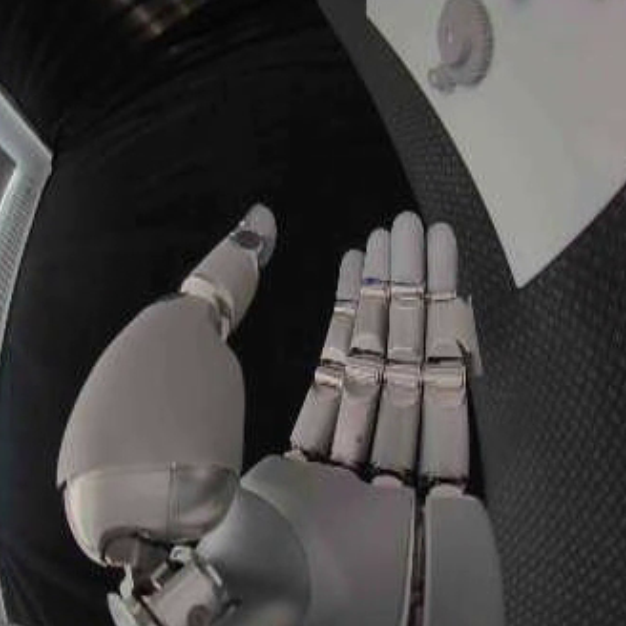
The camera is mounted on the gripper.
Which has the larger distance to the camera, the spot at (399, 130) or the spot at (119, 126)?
spot at (119, 126)

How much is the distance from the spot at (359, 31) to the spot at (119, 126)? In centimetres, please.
96.9

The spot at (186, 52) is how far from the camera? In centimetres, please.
74.8

